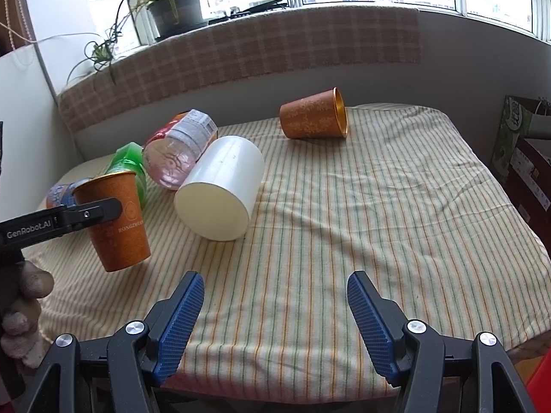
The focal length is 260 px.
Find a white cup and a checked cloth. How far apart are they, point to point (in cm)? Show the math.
White cup: at (219, 187), depth ≈ 21.1 cm
Checked cloth: at (260, 51), depth ≈ 46.4 cm
Gap across the image ≈ 29.8 cm
Depth gap = 46.4 - 21.1 = 25.3 cm
Total distance = √(gap across the image² + depth gap²) = √(29.8² + 25.3²) = 39.1 cm
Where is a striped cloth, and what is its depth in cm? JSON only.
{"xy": [367, 230], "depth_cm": 23.2}
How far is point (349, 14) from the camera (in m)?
0.399
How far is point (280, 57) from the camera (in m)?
0.472
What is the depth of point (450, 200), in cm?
23.4
